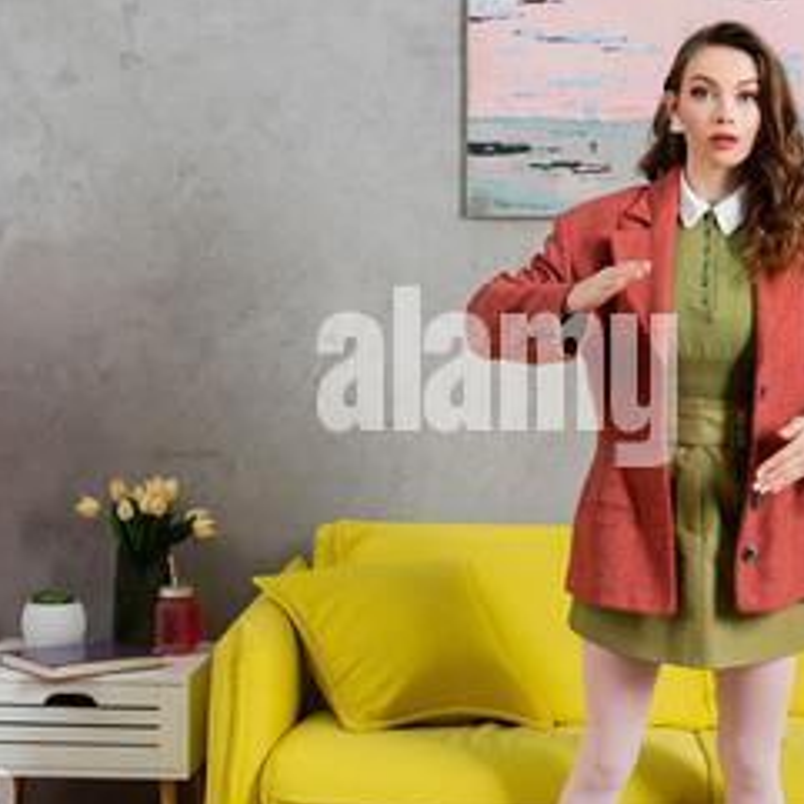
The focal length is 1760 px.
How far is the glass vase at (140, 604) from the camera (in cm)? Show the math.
Opposite edges: (140, 557), (135, 647)
Real size ~ 17.4 cm
Apparent size = sqrt((140 - 135)**2 + (647 - 557)**2) = 90 px
Distance = focal length * real size / apparent size = 1760 * 17.4 / 90 = 340.3 cm
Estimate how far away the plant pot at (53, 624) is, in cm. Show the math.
Opposite edges: (20, 624), (86, 624)
Real size ~ 12.6 cm
Apparent size = 86 - 20 = 66 px
Distance = focal length * real size / apparent size = 1760 * 12.6 / 66 = 336.0 cm
